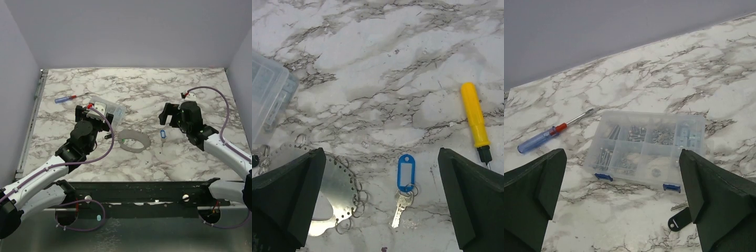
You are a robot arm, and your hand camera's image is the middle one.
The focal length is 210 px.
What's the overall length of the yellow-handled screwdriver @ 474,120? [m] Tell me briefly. Around 0.103 m, longest side.
